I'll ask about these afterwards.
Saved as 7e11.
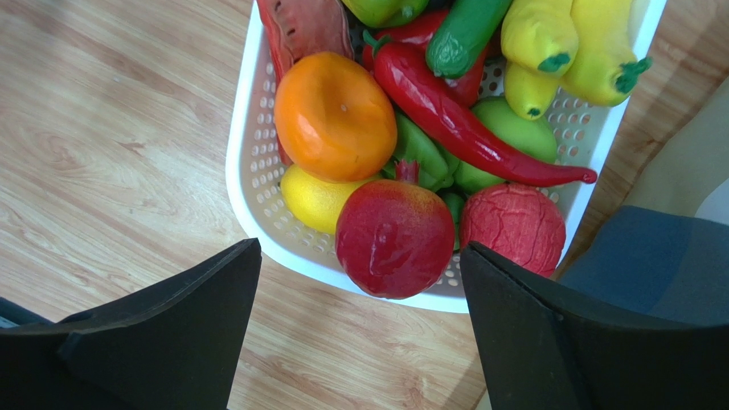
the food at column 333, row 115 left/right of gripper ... left
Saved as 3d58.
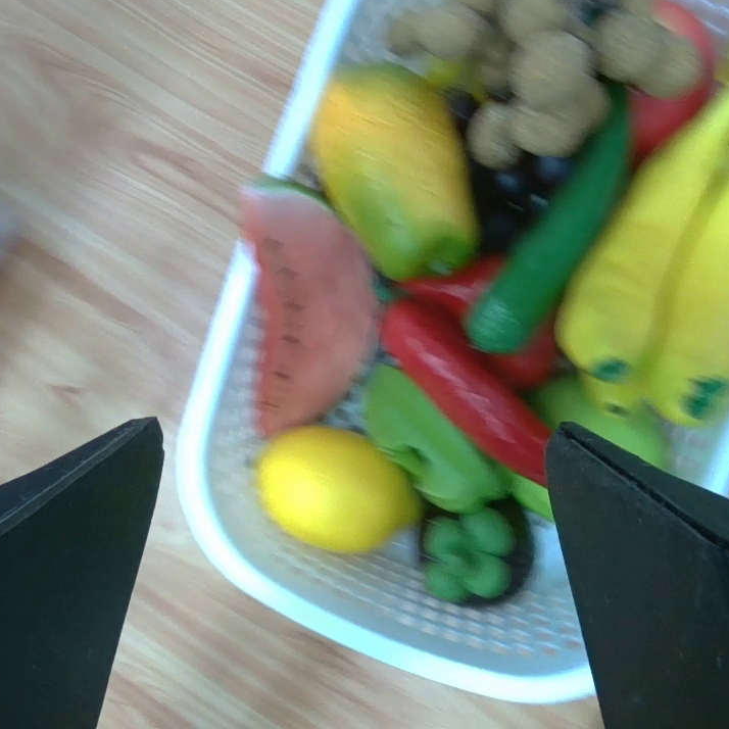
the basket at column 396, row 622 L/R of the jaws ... right
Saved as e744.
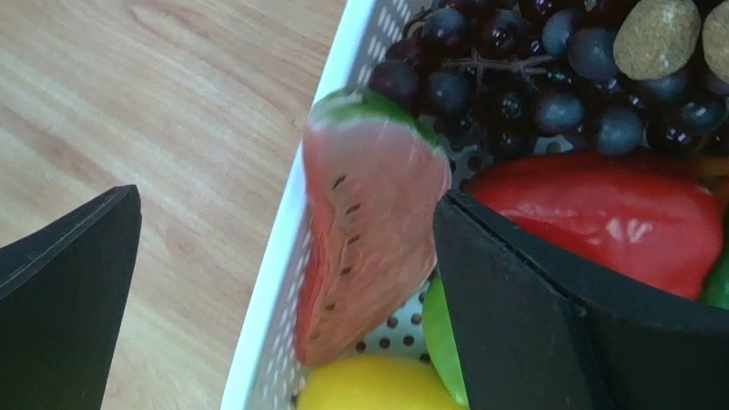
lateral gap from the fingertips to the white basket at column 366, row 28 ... 2.9 cm to the right
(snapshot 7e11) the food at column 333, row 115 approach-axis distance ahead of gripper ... 9.8 cm
